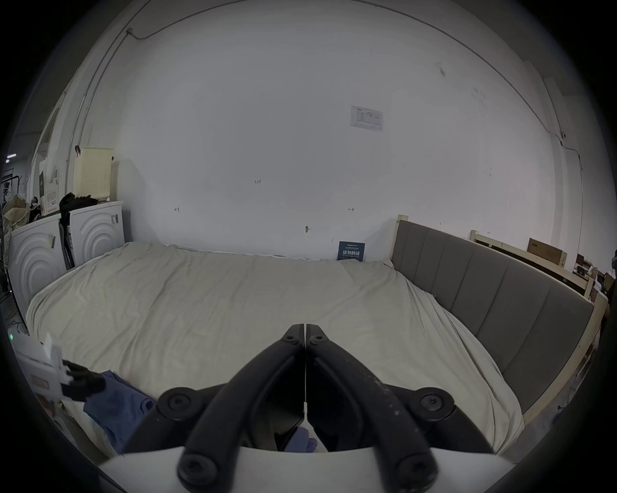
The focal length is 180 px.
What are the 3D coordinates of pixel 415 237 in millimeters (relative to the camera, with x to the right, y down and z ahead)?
(566, -53, 860)

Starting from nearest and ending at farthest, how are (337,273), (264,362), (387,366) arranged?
1. (264,362)
2. (387,366)
3. (337,273)

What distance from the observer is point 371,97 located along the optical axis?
0.93m

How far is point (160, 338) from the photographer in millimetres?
349

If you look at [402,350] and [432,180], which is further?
[432,180]

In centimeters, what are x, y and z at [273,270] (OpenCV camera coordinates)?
(-17.6, 12.0, 90.3)

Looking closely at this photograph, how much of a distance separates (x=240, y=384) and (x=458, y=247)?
76.7cm

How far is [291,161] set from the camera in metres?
1.06

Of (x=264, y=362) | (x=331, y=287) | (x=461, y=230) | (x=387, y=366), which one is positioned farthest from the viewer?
(x=461, y=230)

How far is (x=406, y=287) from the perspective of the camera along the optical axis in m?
0.76

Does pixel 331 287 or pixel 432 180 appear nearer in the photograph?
pixel 331 287

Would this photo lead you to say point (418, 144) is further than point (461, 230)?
No

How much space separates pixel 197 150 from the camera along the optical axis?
1015 mm

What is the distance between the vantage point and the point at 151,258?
2.654 feet

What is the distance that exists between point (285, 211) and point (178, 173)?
2.883ft

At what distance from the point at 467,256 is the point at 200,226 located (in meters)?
1.51

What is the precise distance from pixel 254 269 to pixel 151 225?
3.633 ft

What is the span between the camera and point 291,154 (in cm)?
105.2

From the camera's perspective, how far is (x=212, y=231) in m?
1.17

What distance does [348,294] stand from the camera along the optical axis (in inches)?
27.83

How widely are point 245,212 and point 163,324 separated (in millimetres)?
871

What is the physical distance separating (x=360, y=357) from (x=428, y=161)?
4.382 feet

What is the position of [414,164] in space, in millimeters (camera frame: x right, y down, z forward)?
(745, -579, 1060)
